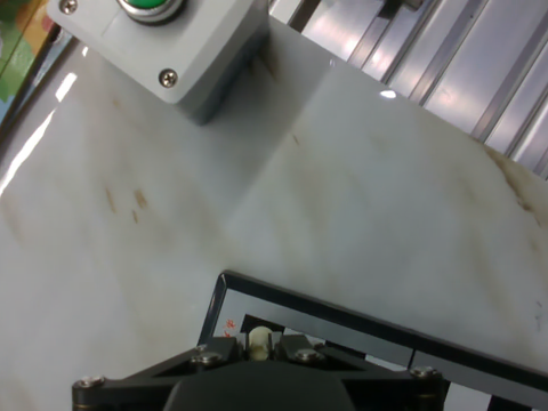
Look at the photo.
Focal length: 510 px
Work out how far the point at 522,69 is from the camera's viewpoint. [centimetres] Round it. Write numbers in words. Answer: twenty-nine centimetres
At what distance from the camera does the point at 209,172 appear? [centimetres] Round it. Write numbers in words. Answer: twenty-nine centimetres
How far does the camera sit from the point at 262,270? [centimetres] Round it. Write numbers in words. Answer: twenty-nine centimetres
